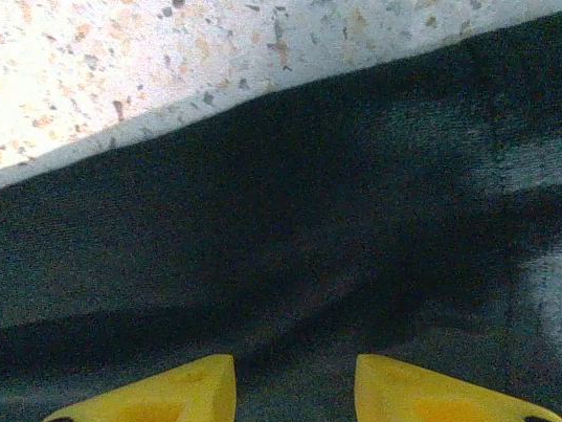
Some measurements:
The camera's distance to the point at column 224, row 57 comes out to 0.090 metres.
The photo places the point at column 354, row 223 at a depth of 0.101 metres.
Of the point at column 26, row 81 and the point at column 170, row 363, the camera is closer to the point at column 26, row 81.
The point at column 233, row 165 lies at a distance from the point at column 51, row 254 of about 0.059 metres.
